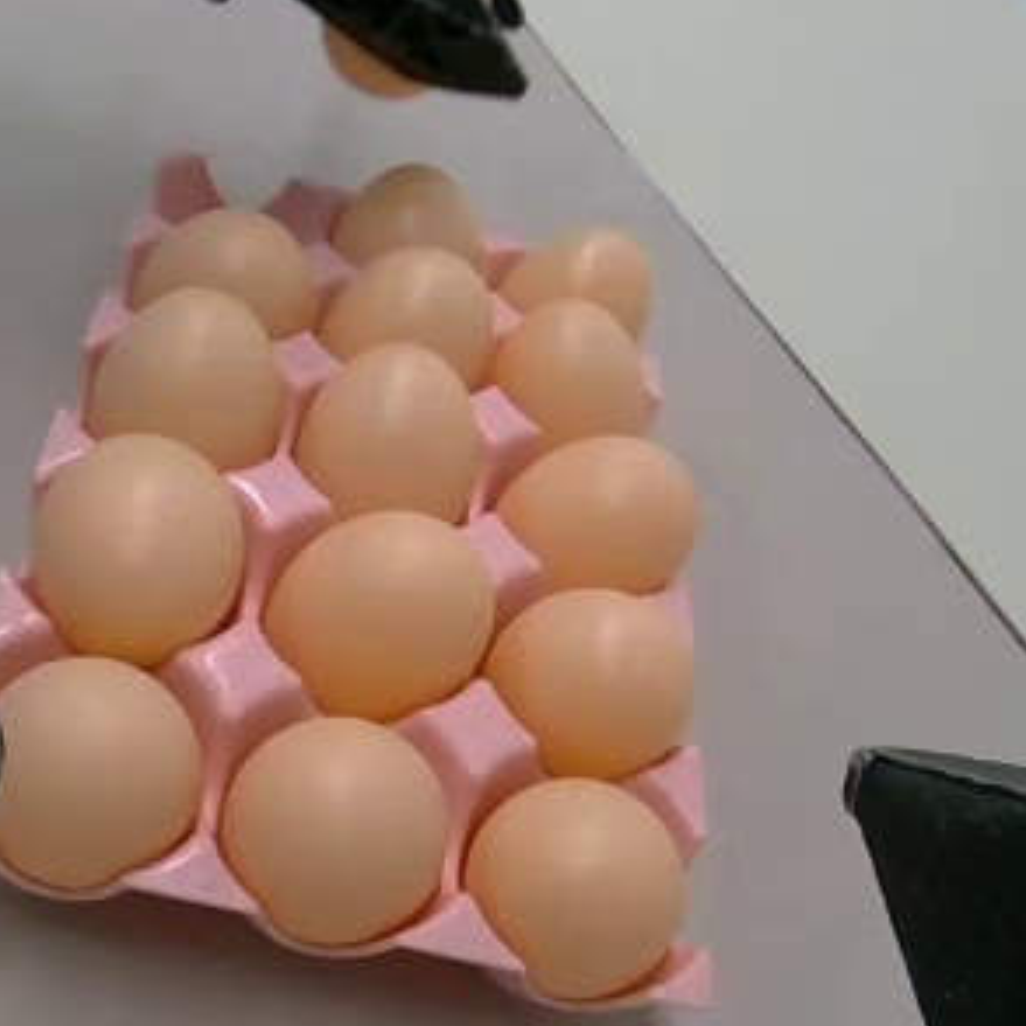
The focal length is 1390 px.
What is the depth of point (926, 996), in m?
0.094
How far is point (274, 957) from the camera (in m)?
0.241
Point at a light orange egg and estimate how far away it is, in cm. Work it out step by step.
Pixel: (393, 435)
Edges: (303, 428), (478, 434)
Apparent size = √((478 − 303)² + (434 − 428)²) = 175 px
Real size ≈ 3.6 cm
Depth = focal length × real size / apparent size = 1390 × 3.6 / 175 = 28.6 cm
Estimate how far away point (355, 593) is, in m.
0.250
